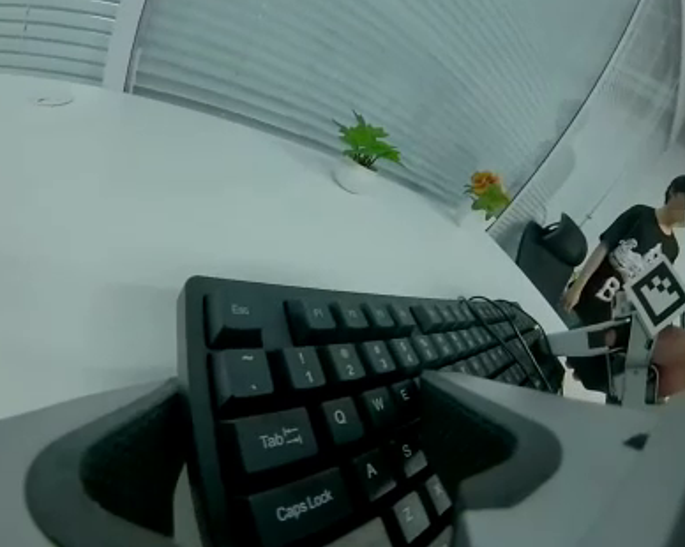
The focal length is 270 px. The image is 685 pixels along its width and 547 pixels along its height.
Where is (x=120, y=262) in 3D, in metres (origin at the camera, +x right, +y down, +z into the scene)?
(-0.143, -0.005, 0.138)

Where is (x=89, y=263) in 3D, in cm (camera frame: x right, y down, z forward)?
(-15.7, -0.3, 12.3)

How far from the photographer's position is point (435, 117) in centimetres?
56.1

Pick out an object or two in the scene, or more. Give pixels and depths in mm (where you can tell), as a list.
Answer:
- keyboard (359, 369): 111 mm
- person (639, 249)

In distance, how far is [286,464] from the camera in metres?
0.077

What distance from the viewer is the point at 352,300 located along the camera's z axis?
0.414 feet

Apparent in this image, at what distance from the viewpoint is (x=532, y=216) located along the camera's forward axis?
3.900 ft

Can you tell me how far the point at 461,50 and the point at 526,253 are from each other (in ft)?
3.385

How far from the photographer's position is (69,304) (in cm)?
10.4

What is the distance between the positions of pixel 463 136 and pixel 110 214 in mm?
776

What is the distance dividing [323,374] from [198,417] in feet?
0.163

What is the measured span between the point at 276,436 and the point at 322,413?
0.022 meters

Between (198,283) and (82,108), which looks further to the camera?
(82,108)

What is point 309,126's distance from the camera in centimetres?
46.7

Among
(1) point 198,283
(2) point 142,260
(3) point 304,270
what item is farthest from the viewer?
(3) point 304,270

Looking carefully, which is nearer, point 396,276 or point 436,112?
point 396,276

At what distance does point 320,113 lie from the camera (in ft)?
1.499

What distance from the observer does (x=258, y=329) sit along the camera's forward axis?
0.101m
